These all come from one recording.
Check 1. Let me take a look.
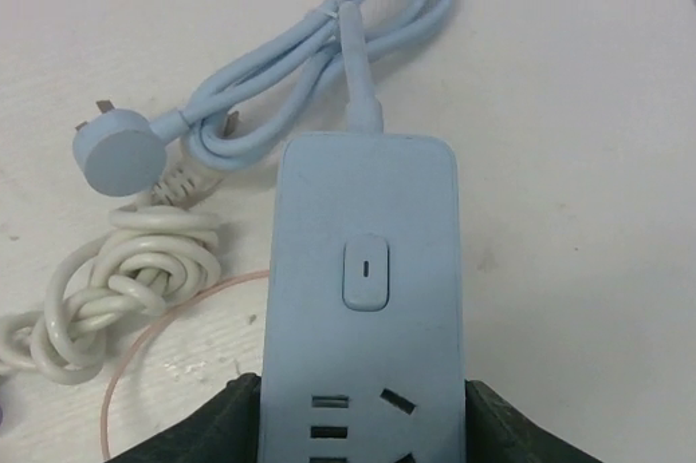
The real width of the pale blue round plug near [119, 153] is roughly 1.4in.
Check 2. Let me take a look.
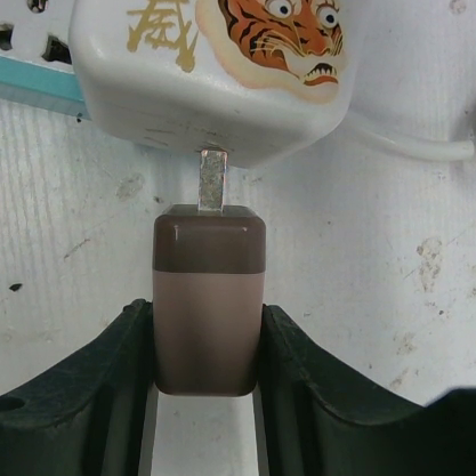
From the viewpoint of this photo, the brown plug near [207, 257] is 4.5in away.
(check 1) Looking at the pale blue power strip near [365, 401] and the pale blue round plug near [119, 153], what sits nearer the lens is the pale blue power strip.
